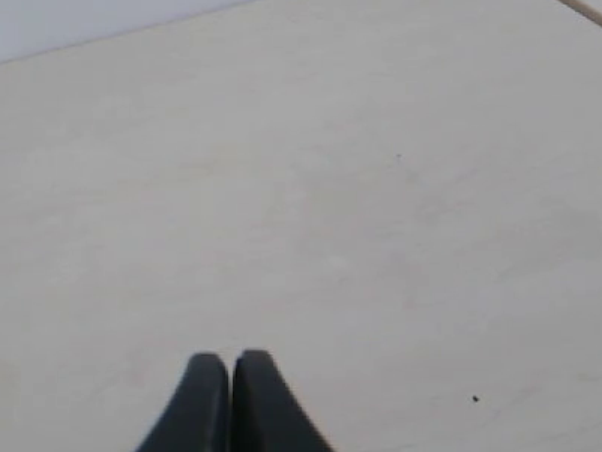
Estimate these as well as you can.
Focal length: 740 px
Depth estimate for pixel (x=589, y=200), please.
Answer:
About 15.7 inches.
Does the camera see pixel (x=392, y=107) from a shorter distance than pixel (x=209, y=241)?
Answer:
No.
How far into the scene is pixel (x=313, y=295), counting from the camera?
Answer:
About 14.4 inches.
